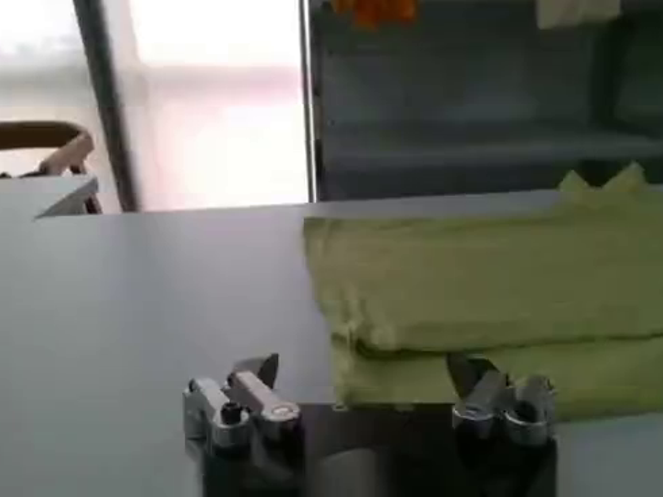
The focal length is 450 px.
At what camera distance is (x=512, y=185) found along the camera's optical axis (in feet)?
4.880

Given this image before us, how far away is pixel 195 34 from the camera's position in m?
1.476

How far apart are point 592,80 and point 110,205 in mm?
1743

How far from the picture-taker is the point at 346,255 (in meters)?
0.407

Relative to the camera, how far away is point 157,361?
278 mm

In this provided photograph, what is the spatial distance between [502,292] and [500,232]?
4.83 inches

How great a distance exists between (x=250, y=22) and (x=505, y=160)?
938 mm

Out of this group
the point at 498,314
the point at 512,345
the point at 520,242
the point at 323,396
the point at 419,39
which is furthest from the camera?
the point at 419,39

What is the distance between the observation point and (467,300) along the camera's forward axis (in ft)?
1.085

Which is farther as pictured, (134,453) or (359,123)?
(359,123)

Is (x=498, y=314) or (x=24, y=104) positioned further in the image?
(x=24, y=104)

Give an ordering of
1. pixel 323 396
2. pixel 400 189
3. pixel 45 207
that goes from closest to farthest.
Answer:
pixel 323 396 < pixel 45 207 < pixel 400 189

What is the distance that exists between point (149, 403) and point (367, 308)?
0.510 ft

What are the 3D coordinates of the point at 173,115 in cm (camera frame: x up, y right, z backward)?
(46.8, -55.6, -157.9)

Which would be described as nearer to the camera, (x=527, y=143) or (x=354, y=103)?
(x=527, y=143)

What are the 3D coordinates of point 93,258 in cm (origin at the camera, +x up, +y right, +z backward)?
(-1.0, -22.5, -42.4)

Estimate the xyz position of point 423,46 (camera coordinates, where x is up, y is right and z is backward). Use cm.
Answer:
(60.2, 27.4, -132.8)

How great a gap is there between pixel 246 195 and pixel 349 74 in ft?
1.963

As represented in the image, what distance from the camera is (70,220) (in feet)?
1.706

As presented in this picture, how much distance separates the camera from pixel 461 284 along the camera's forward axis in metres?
0.353

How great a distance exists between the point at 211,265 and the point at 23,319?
5.68 inches

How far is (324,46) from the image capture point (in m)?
1.312

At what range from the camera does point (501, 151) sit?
1082 mm
